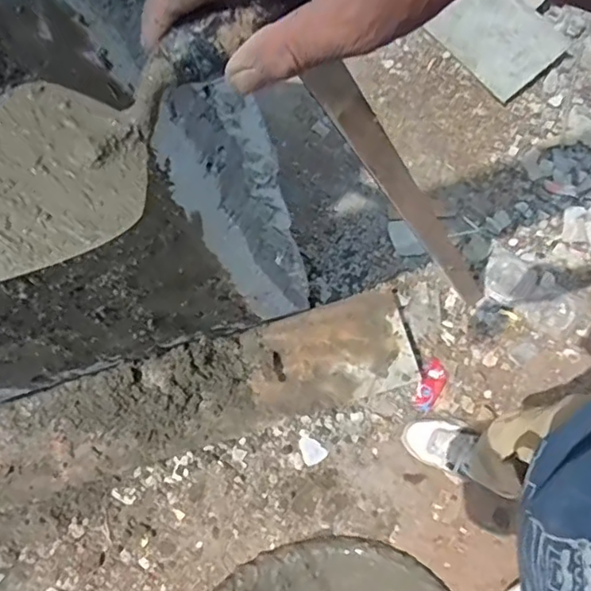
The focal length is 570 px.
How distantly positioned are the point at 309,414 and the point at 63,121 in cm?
120.8

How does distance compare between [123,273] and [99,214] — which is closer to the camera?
[99,214]

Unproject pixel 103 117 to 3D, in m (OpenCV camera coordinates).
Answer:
(-0.093, -0.086, 0.279)

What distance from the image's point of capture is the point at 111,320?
108.4 cm

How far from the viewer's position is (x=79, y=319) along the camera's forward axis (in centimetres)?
102.8

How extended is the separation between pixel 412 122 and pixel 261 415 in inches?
36.34

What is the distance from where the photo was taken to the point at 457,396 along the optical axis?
55.95 inches

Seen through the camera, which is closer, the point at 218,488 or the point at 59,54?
the point at 59,54

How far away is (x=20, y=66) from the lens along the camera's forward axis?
0.449 metres

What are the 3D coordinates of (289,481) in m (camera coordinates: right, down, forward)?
(-0.014, 0.452, 1.392)

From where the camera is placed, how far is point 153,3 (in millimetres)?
244

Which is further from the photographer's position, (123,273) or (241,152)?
(123,273)

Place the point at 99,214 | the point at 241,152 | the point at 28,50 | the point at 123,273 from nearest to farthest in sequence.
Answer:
the point at 99,214 < the point at 28,50 < the point at 241,152 < the point at 123,273

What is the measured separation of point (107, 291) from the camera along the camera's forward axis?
3.090ft

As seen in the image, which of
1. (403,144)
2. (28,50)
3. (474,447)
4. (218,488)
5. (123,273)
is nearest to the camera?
(28,50)

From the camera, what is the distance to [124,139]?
0.901 ft

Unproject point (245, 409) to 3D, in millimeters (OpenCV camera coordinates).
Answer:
(-125, 283, 1424)

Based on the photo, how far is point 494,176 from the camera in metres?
1.564

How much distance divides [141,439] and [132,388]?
0.130 meters

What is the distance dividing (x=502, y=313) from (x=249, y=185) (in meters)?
0.940

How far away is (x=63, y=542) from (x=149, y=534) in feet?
0.701

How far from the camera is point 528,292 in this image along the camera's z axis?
4.888ft

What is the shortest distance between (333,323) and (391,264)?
238 mm
